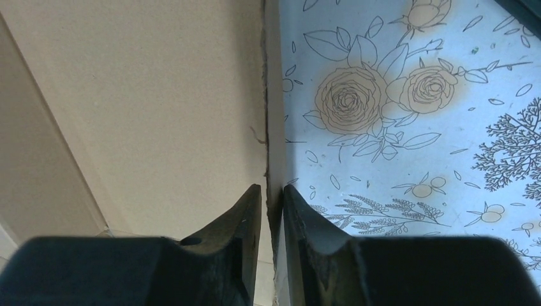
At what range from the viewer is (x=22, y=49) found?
0.188 m

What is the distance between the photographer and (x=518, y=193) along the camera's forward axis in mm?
165

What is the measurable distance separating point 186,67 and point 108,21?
5.4 centimetres

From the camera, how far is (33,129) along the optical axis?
20.7 cm

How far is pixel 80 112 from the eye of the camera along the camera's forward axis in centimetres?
20.5

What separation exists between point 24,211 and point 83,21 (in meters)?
0.154

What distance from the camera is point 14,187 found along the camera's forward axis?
0.666 ft

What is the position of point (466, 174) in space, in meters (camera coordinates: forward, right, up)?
(0.166, 0.118, -0.011)

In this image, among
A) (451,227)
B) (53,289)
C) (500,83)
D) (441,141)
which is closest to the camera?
(53,289)

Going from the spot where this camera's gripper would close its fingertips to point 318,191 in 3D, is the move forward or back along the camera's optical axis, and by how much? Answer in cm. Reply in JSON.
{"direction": "forward", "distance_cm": 4.5}

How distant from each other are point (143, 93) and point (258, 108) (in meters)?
0.080

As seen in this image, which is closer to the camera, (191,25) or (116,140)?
(191,25)

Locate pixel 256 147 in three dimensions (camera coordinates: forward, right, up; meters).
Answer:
(0.185, -0.011, 0.006)

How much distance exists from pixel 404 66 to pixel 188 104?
5.13 inches

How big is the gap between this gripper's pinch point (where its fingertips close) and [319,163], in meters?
0.048

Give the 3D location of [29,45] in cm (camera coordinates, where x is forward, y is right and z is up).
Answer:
(18.5, -16.5, 7.5)

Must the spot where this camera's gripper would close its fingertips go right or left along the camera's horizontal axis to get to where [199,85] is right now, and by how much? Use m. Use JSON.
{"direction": "left", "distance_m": 0.045}

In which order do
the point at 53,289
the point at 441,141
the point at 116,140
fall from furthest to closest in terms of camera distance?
1. the point at 116,140
2. the point at 441,141
3. the point at 53,289

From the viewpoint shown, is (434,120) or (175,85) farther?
(175,85)

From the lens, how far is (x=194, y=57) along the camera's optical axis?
164 mm

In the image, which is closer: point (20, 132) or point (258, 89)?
point (258, 89)

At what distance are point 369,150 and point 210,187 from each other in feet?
0.390

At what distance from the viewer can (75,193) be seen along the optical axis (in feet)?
0.797

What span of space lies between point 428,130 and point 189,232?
0.665 ft

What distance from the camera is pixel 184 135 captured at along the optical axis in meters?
0.193

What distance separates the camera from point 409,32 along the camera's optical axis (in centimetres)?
13.6

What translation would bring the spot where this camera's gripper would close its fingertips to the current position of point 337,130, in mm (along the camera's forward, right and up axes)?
(20, 40, 34)
